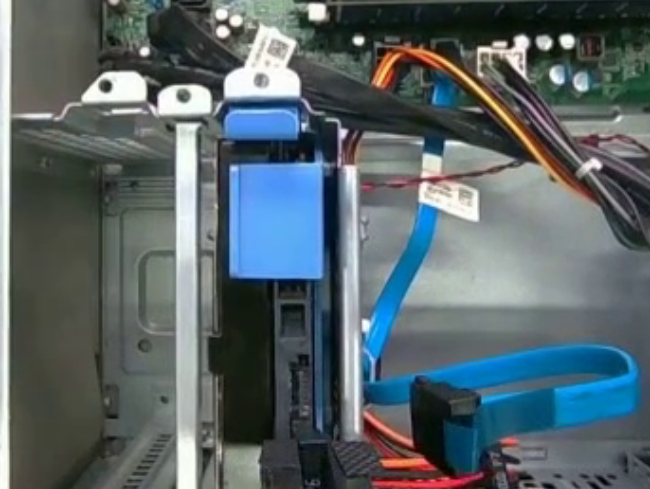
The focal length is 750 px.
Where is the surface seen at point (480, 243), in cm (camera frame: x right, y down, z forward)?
(6.7, -0.1, 33.4)

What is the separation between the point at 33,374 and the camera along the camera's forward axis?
0.226 metres

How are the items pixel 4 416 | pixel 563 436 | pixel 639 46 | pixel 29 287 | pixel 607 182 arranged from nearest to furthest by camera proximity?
1. pixel 4 416
2. pixel 29 287
3. pixel 607 182
4. pixel 639 46
5. pixel 563 436

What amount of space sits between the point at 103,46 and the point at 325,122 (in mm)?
161

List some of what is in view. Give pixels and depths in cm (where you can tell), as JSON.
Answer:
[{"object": "blue cable", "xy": [586, 400]}, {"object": "disk", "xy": [277, 220], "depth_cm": 17.2}, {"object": "metal drive cage", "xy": [139, 273], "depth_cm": 32.5}]

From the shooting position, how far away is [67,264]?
0.268 meters

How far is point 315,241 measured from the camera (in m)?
0.173

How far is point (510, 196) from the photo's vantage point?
1.093ft

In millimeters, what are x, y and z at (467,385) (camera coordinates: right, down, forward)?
(39, 39, 216)

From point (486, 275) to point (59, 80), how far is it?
195mm

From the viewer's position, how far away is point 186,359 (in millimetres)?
176

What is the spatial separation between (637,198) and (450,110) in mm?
68

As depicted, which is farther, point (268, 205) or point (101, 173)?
point (101, 173)

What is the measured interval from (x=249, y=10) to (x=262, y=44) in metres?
0.079

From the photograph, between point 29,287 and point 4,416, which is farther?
point 29,287

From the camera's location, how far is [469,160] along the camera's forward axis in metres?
0.330

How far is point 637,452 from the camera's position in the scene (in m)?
0.333

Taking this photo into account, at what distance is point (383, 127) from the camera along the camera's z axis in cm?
25.9
